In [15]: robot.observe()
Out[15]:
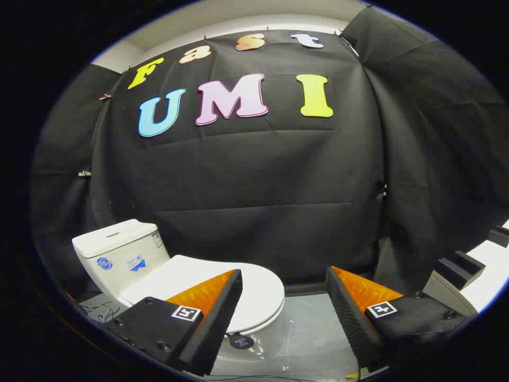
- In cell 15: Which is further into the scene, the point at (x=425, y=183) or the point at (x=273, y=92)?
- The point at (x=273, y=92) is the farther one.
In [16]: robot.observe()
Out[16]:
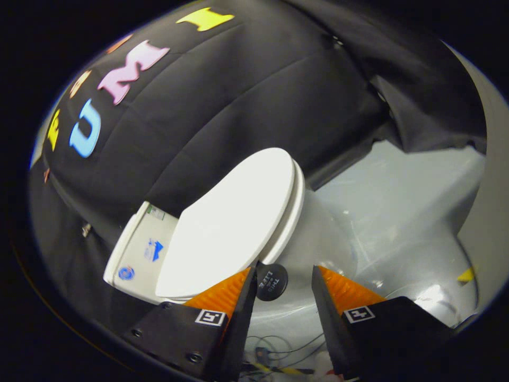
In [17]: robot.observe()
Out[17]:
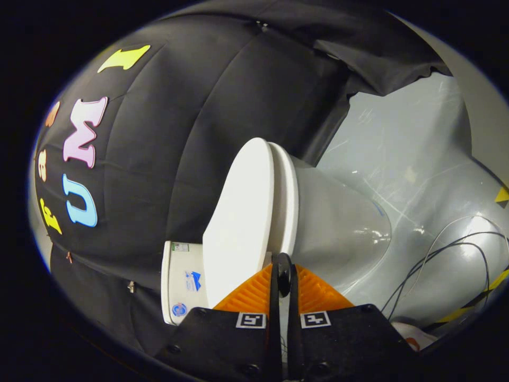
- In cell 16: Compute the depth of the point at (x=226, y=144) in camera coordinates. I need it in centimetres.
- Maybe 71.1 centimeters.
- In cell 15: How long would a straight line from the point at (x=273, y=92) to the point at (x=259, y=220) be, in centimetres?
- I get 74.6 centimeters.
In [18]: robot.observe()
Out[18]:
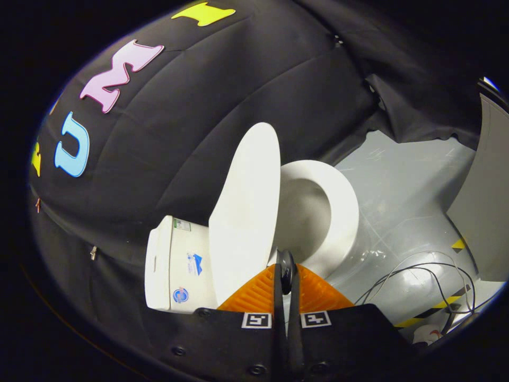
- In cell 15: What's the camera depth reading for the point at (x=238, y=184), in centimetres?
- About 81.2 centimeters from the camera.
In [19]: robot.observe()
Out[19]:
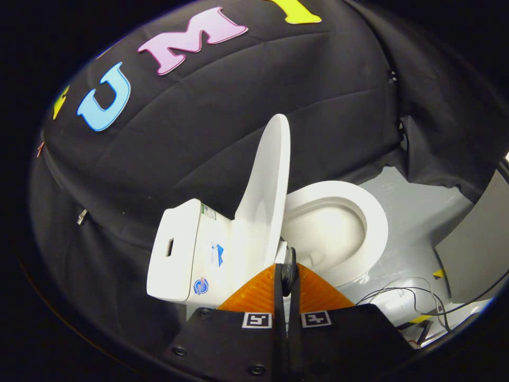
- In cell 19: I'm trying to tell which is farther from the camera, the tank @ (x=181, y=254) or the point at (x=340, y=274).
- It would be the tank @ (x=181, y=254).
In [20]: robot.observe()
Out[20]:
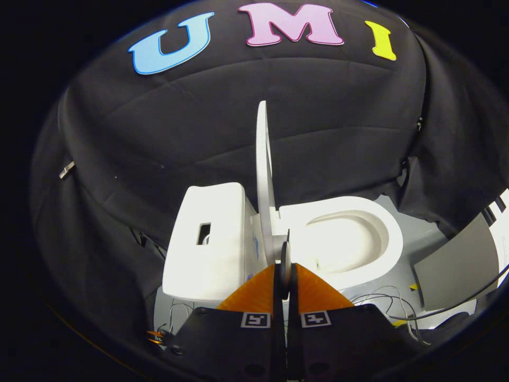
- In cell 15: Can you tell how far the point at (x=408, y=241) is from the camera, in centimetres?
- It's roughly 53.5 centimeters from the lens.
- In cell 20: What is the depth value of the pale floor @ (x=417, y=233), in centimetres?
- About 74.6 centimeters from the camera.
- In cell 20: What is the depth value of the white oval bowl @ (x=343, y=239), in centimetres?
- 63.3 centimeters.
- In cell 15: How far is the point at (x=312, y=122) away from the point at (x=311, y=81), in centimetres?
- I get 29.6 centimeters.
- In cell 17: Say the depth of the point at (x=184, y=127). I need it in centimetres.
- The point at (x=184, y=127) sits about 61.7 centimeters away.
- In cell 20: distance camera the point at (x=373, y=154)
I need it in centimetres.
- The camera is 78.9 centimeters from the point at (x=373, y=154).
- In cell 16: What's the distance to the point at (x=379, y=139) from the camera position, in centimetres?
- It's 71.9 centimeters away.
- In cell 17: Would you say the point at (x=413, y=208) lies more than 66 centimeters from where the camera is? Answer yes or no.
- No.
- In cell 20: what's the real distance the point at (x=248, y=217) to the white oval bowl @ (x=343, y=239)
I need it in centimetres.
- approx 43.4 centimeters
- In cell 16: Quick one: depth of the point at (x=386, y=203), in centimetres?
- Estimated at 50.5 centimeters.
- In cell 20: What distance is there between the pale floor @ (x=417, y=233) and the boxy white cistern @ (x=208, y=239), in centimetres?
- Around 125.8 centimeters.
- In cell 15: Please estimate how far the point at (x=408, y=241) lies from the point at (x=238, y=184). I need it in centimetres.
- Close to 88.2 centimeters.
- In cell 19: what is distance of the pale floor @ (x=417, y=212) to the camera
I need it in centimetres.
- Estimated at 61.2 centimeters.
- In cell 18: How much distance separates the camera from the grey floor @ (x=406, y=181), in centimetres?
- About 55.1 centimeters.
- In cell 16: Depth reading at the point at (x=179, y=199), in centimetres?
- The point at (x=179, y=199) sits about 83.7 centimeters away.
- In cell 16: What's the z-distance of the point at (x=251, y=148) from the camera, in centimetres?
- It's 73.1 centimeters away.
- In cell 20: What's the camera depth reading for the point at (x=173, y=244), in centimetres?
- That's 39.0 centimeters.
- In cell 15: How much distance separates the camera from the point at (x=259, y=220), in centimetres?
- I'd say 81.7 centimeters.
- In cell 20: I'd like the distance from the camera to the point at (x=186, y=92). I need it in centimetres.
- That's 48.2 centimeters.
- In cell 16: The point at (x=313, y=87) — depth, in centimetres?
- It's roughly 58.3 centimeters from the lens.
